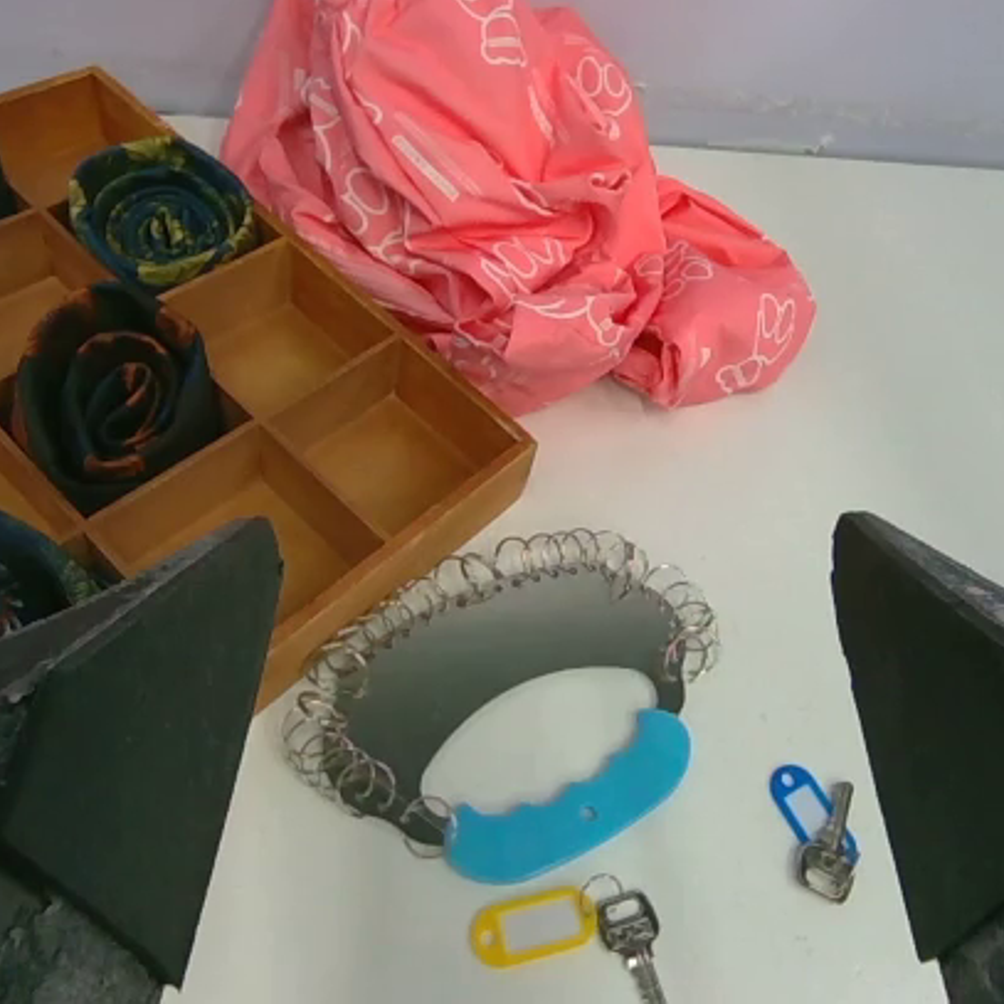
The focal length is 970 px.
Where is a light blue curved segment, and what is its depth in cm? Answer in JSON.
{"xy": [497, 849], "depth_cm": 37.7}
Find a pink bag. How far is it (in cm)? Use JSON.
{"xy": [442, 129], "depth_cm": 47.9}
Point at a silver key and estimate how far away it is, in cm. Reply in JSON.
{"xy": [827, 869], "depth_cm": 40.0}
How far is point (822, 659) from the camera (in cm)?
46.4
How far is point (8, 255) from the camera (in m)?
0.461
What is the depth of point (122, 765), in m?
0.097
